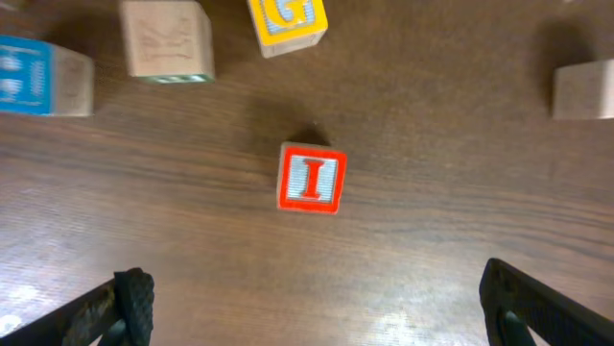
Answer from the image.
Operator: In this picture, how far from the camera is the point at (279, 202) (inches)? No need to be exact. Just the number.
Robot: 6
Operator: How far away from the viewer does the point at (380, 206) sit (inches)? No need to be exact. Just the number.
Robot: 7
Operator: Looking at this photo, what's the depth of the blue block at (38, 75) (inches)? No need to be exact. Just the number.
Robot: 5
